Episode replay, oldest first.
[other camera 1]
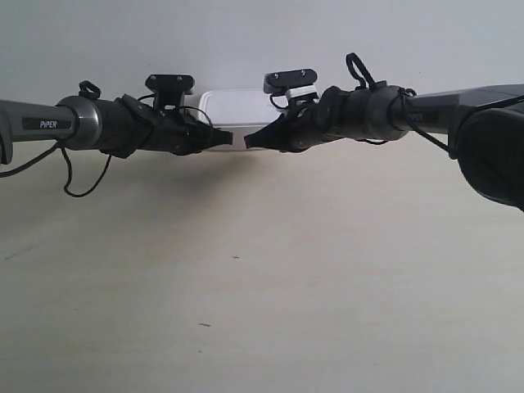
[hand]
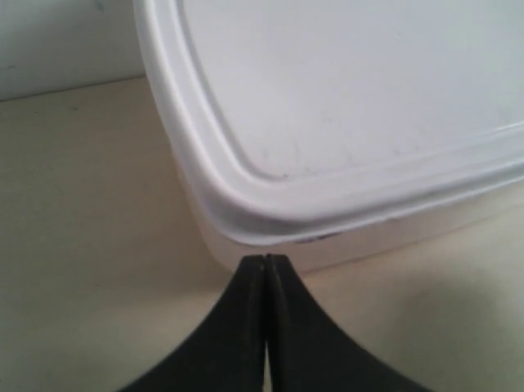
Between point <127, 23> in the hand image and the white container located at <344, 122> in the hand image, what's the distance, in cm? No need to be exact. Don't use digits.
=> eleven centimetres
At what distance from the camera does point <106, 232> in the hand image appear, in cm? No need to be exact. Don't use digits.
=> seventeen centimetres
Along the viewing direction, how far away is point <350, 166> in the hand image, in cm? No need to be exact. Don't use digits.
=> twelve centimetres
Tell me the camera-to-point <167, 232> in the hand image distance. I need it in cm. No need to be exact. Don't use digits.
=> seventeen centimetres
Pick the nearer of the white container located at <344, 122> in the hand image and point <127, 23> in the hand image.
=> the white container located at <344, 122> in the hand image
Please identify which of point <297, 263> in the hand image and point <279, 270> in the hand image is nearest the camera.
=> point <279, 270> in the hand image
